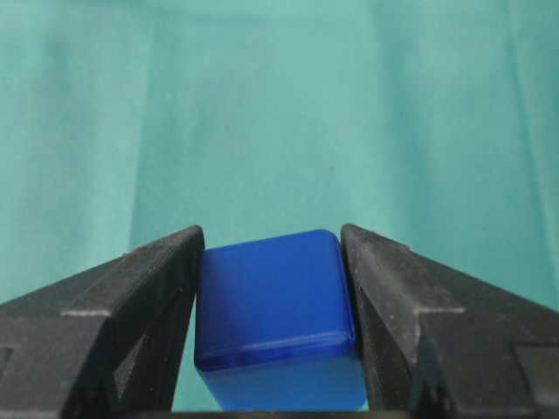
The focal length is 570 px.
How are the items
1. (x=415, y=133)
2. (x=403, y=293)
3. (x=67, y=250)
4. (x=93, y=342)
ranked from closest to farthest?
(x=93, y=342)
(x=403, y=293)
(x=67, y=250)
(x=415, y=133)

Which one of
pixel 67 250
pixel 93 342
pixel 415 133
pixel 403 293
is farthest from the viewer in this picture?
pixel 415 133

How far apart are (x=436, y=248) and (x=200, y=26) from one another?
8.34 inches

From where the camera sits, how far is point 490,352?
0.265 feet

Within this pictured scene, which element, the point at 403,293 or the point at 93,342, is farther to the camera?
the point at 403,293

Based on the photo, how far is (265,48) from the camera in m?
0.380

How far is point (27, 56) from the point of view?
36.4 cm

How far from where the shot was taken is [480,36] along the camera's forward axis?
1.290ft

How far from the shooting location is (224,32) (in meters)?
0.383

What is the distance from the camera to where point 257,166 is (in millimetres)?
353

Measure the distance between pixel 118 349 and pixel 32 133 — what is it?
291 millimetres

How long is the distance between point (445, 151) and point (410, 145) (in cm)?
2.2

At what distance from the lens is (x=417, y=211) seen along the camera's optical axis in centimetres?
35.1

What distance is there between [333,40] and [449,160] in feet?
0.368

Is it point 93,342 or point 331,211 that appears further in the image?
point 331,211

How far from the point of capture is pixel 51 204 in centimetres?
33.4

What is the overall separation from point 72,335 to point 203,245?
0.235 feet

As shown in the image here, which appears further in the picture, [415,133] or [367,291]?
[415,133]

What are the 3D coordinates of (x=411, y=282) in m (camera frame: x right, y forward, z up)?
(0.025, 0.107, -0.012)

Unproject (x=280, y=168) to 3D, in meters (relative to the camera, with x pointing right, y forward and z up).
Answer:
(0.003, 0.354, 0.031)

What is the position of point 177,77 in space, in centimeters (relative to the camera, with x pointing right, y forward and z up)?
(-6.4, 36.9, 9.2)

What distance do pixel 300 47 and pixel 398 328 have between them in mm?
313

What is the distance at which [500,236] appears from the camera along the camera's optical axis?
350mm
